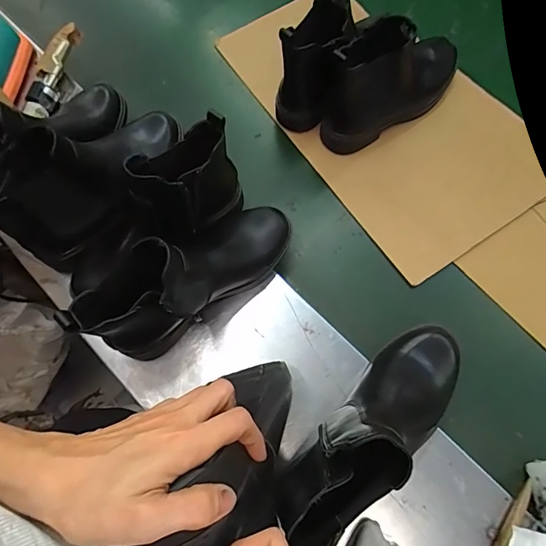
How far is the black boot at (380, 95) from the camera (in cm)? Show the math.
Endpoints: (320, 127), (456, 50)
Actual size ~ 22.4 cm
Apparent size = sqrt((456 - 320)**2 + (127 - 50)**2) = 156 px
Focal length ~ 430 px
Distance = focal length * actual size / apparent size = 430 * 22.4 / 156 = 61.7 cm
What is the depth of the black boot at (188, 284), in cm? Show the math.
Endpoints: (95, 336), (276, 208)
Actual size ~ 25.2 cm
Apparent size = sqrt((276 - 95)**2 + (336 - 208)**2) = 222 px
Distance = focal length * actual size / apparent size = 430 * 25.2 / 222 = 48.8 cm
